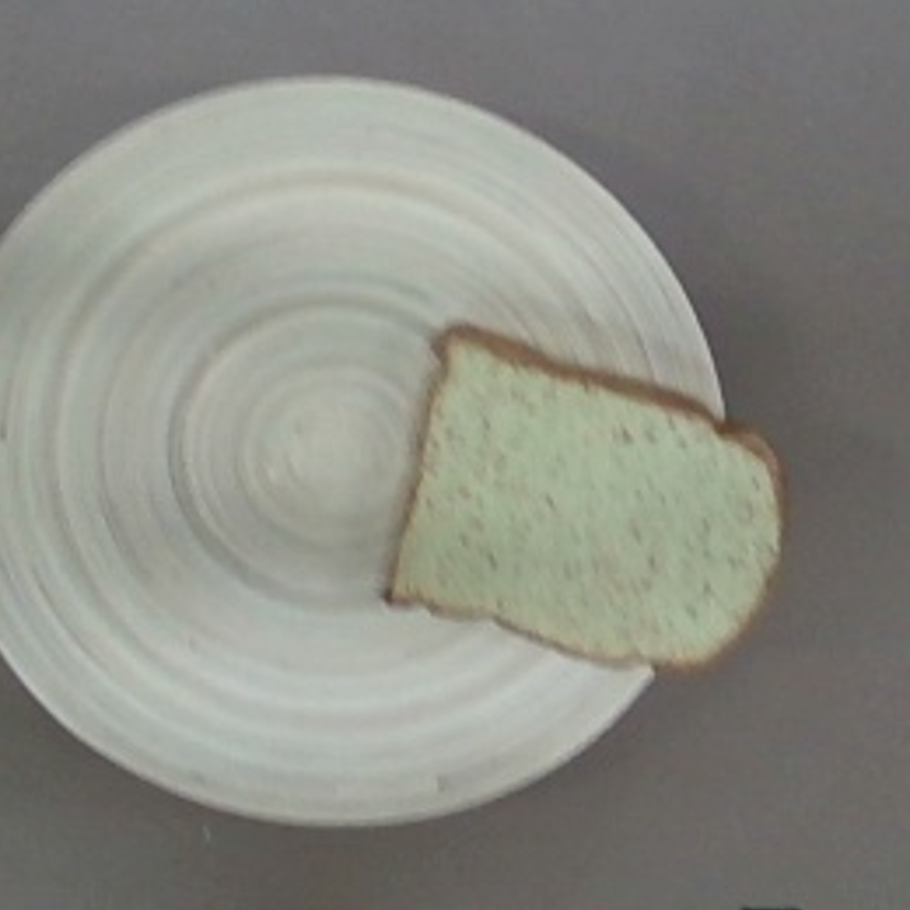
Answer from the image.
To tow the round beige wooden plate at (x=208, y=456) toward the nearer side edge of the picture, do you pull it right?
no

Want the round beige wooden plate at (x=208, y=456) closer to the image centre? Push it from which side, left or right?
left

